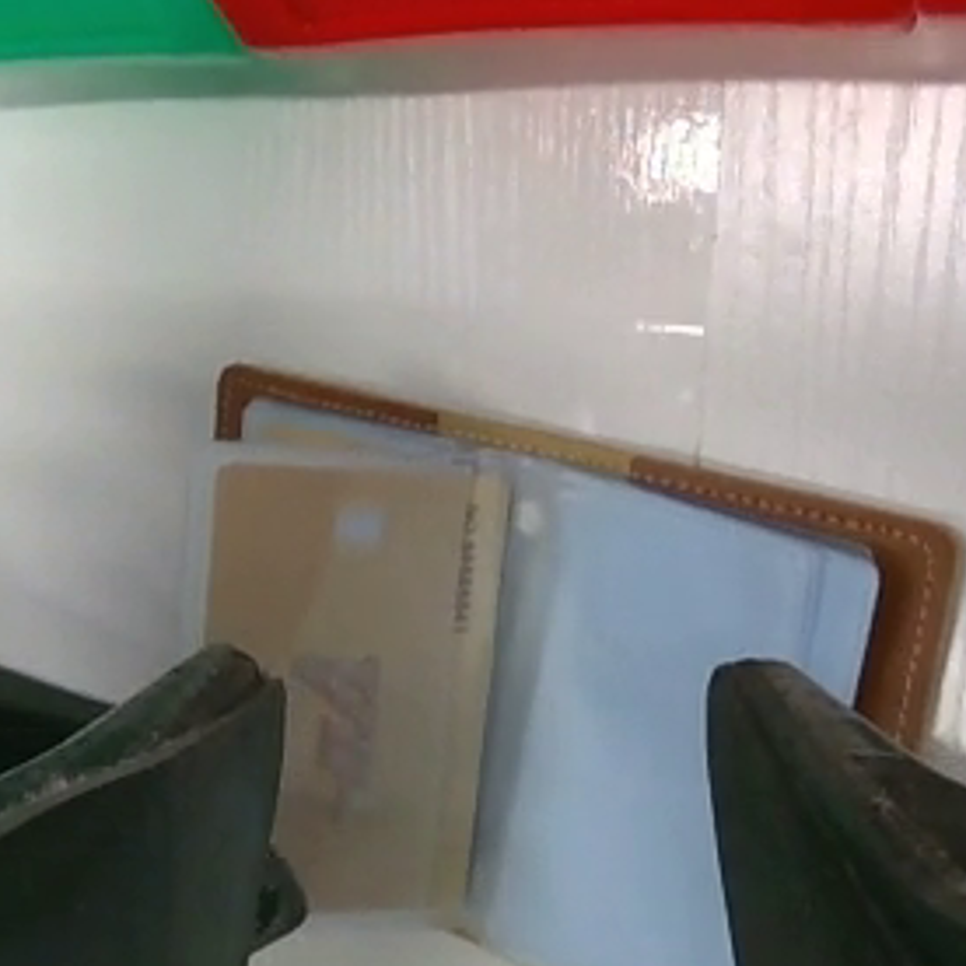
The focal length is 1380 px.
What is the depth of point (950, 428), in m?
0.216
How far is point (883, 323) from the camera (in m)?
0.220
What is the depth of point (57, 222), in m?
0.309
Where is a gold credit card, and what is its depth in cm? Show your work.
Position in the image: (355, 572)
Edge pixels: (335, 908), (362, 465)
Size in pixels = √((362 − 335)² + (908 − 465)²) = 444 px
Physical size ≈ 9.2 cm
Depth = focal length × physical size / size in pixels = 1380 × 9.2 / 444 = 28.6 cm
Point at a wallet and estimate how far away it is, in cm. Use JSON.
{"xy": [656, 572], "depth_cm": 23.8}
